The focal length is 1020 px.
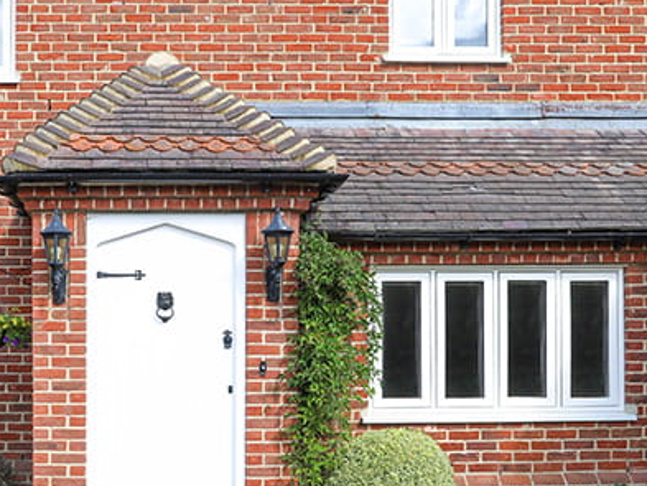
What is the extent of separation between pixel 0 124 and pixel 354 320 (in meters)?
4.18

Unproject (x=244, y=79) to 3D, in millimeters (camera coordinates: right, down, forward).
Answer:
(-807, -1659, 10424)

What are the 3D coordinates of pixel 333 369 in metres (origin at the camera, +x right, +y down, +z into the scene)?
(0.08, 1.02, 8.17)

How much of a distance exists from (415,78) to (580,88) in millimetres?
1716

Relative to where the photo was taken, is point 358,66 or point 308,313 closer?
point 308,313

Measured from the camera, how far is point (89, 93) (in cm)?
1017

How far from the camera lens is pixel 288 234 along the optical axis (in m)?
7.95

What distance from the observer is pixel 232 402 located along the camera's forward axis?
27.0 feet

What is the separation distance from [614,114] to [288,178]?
168 inches

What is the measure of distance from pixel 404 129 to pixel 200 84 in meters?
2.38

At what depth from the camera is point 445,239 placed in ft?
30.4

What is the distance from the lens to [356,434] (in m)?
9.21

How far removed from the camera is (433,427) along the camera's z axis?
368 inches

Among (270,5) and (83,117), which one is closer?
(83,117)

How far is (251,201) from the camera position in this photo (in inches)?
324

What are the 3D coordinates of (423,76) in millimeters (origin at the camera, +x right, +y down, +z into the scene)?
(1027, -1707, 10633)

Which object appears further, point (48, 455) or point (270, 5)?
point (270, 5)

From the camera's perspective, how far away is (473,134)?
10.5 metres

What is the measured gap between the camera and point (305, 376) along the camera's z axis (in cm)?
808

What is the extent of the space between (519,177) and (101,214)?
4046 mm

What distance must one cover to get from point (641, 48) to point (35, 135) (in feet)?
20.7
